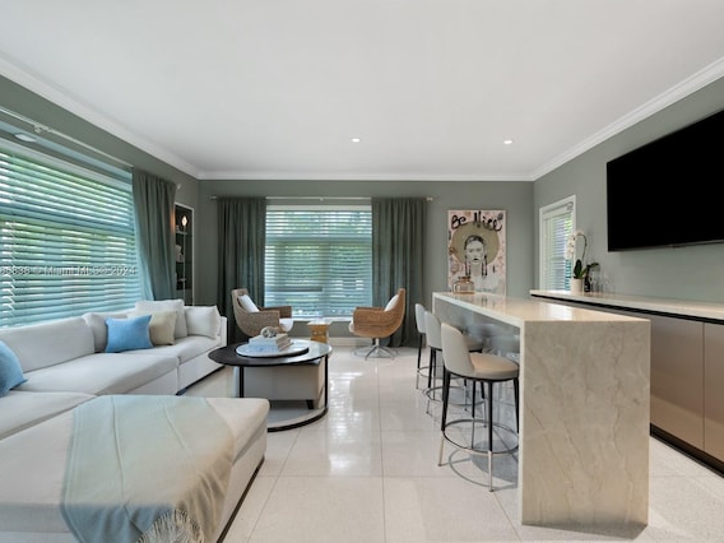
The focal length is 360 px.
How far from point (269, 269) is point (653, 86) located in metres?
5.07

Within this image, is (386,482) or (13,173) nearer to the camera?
(386,482)

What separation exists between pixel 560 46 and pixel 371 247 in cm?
375

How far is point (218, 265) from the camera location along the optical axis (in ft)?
18.7

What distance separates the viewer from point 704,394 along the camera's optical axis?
2.03 m

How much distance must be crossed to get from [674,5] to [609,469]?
2.50 meters

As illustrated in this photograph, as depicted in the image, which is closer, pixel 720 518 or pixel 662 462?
pixel 720 518

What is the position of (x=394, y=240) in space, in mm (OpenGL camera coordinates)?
(514, 478, -5571)

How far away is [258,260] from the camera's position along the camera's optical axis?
568 cm

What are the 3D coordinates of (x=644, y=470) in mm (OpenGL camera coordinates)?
(1293, -913, -1594)

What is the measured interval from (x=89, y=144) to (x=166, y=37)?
5.99ft

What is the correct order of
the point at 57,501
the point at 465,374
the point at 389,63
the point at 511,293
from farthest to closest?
the point at 511,293
the point at 389,63
the point at 465,374
the point at 57,501

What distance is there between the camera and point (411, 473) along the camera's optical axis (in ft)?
6.90

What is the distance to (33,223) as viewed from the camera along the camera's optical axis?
319 cm

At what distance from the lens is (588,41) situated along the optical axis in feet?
7.47

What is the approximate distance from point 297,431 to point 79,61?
313cm

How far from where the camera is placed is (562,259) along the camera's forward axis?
192 inches

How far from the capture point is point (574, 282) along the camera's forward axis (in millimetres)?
3949

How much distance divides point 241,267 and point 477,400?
397cm

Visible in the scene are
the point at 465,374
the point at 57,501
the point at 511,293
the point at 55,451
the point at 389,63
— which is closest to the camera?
the point at 57,501

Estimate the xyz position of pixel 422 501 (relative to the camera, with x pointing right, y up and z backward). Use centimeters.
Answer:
(32, -119, -185)

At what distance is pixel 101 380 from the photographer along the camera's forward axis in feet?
8.45

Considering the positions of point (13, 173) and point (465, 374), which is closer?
point (465, 374)
